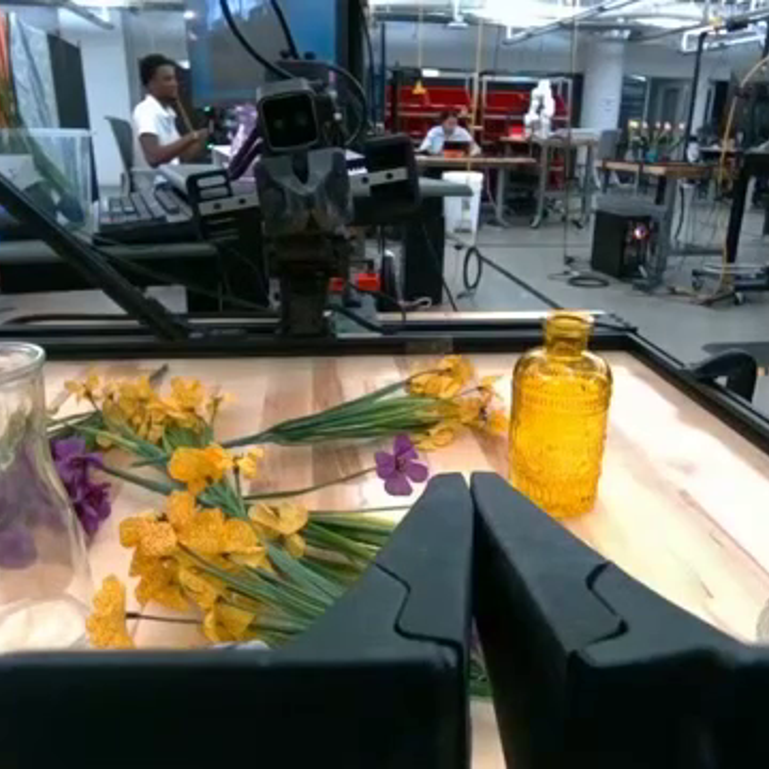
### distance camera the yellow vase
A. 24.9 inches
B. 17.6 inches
B

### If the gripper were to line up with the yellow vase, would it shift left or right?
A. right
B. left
A

